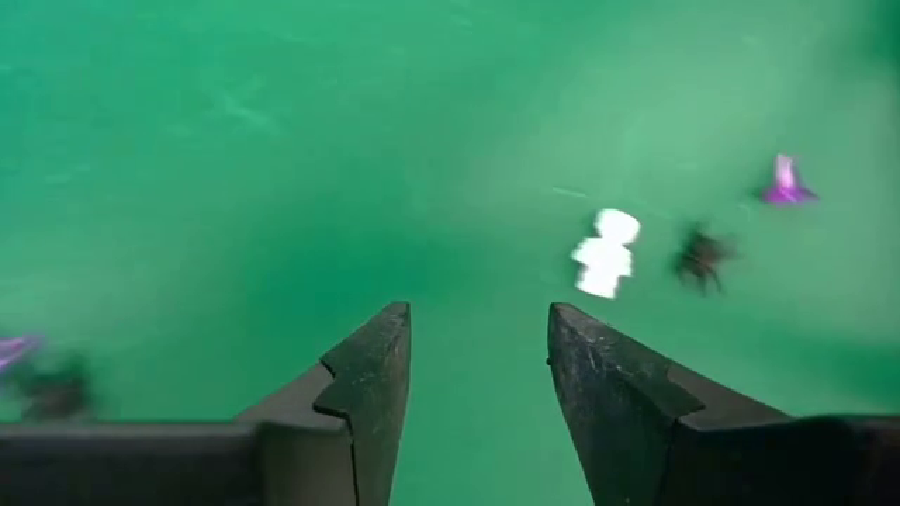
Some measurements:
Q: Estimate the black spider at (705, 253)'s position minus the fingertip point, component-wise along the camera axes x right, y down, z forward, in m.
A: 0.103, -0.017, 0.094
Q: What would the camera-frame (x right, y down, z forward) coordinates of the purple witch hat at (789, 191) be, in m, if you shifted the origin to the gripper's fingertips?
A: 0.145, -0.045, 0.098
